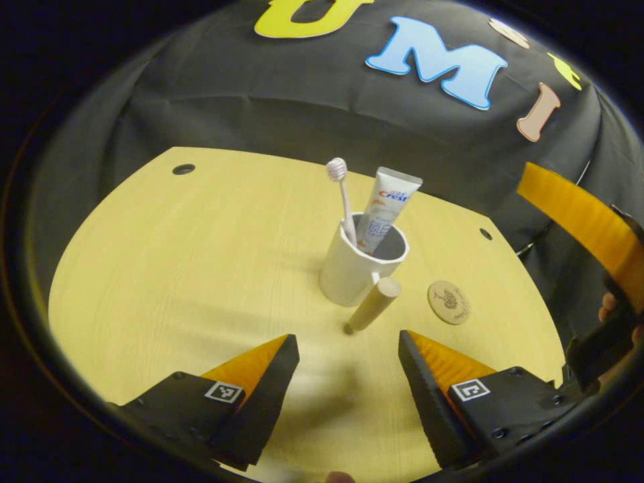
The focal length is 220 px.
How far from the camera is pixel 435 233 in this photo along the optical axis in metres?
0.473

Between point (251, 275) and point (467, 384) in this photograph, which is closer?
point (467, 384)

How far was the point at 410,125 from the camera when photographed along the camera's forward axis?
1.628ft

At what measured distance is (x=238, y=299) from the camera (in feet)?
0.790

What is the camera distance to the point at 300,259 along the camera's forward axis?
1.027 feet

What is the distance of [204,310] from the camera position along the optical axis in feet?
0.711

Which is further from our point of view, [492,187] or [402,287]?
[492,187]

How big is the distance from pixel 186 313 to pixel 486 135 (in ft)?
2.869

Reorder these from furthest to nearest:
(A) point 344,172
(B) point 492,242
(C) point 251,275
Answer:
(B) point 492,242, (C) point 251,275, (A) point 344,172

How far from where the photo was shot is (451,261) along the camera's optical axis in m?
0.407

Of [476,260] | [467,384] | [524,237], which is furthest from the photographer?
[524,237]

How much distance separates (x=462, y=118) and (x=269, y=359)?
0.754m

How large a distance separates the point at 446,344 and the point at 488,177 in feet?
2.181

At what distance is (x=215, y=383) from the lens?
69 mm

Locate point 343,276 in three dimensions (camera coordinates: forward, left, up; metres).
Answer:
(0.236, -0.023, -0.044)

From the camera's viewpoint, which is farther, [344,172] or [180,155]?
[180,155]

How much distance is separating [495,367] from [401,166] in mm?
641

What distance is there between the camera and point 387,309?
28.1 cm

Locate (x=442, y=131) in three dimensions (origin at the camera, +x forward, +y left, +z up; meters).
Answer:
(0.488, -0.344, 0.382)

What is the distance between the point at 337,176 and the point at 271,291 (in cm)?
17.6

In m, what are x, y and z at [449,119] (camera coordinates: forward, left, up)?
(0.457, -0.360, 0.421)

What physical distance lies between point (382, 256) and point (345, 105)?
19.71 inches

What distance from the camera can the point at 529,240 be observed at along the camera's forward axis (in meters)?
0.687
